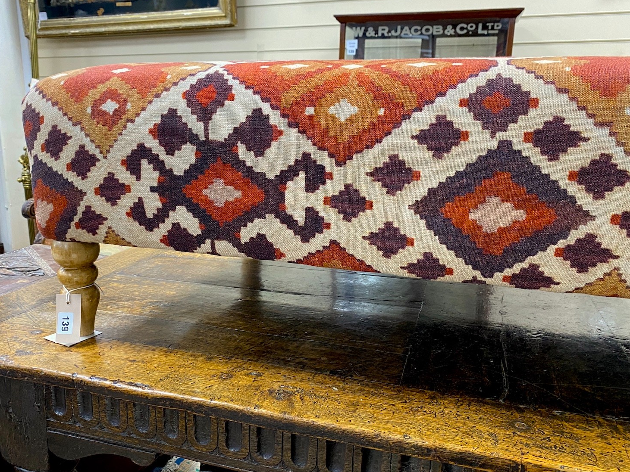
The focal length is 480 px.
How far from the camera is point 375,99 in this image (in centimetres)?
58

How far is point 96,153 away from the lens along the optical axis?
700 mm

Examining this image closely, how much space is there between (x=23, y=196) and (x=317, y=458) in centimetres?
258

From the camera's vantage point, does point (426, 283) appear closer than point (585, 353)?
No

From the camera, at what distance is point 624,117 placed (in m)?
0.51

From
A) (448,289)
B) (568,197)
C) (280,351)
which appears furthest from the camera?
(448,289)

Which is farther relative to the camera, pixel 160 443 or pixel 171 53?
pixel 171 53

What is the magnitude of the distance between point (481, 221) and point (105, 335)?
2.20 ft

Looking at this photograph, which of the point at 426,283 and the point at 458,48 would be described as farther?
the point at 458,48

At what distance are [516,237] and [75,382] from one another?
25.7 inches

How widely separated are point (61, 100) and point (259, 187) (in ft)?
1.10

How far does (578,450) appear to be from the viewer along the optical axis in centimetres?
57

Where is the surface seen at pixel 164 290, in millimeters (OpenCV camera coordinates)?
(-356, 130, 1126)

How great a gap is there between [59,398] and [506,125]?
0.78 m

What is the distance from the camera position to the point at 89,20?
2276mm

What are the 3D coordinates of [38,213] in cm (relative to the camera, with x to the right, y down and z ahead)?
(-44, -4, 76)

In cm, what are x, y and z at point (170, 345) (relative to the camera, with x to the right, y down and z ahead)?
(-25, 19, 83)

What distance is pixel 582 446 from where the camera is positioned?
1.88ft

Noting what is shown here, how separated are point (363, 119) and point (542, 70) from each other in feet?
0.68

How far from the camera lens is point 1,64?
2430 mm

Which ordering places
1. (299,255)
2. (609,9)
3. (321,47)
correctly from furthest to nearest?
(321,47) > (609,9) > (299,255)

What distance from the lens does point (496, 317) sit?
39.6 inches

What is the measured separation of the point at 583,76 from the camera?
526 mm
